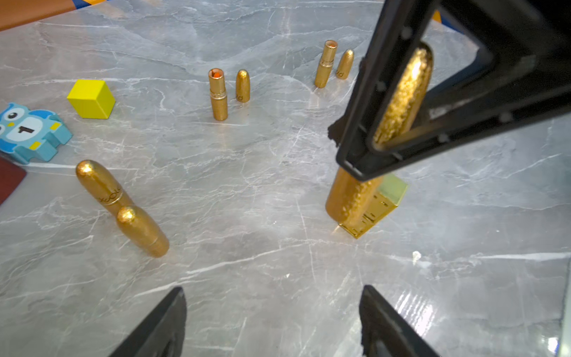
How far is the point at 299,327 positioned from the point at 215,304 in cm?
7.0

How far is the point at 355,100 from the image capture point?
86mm

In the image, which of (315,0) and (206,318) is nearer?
(206,318)

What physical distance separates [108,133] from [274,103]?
19.8cm

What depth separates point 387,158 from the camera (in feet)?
0.30

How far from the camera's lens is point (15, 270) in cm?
18.3

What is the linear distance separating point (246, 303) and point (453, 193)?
0.829 ft

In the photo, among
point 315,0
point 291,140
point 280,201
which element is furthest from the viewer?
point 315,0

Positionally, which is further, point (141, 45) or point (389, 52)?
point (141, 45)

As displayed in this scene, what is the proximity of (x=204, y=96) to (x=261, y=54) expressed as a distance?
12.3cm

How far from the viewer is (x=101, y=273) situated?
19.2 cm

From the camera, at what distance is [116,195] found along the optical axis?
18.5cm

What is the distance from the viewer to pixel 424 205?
27.0 cm

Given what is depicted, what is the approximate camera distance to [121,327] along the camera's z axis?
17.8 cm

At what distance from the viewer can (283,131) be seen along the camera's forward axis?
291mm

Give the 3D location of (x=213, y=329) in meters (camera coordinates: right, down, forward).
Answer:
(-0.056, 0.108, 0.187)

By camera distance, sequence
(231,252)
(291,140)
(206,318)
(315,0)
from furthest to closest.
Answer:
(315,0)
(291,140)
(231,252)
(206,318)

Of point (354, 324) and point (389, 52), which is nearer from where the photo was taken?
point (389, 52)

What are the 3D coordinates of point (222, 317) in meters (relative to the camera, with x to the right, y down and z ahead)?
(-0.051, 0.102, 0.191)

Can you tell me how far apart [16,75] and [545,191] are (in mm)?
667

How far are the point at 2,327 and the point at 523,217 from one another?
0.48m

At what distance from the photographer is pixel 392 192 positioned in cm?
18.1

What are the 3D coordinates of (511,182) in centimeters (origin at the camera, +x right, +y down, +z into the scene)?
(27.3, 0.3, 30.3)
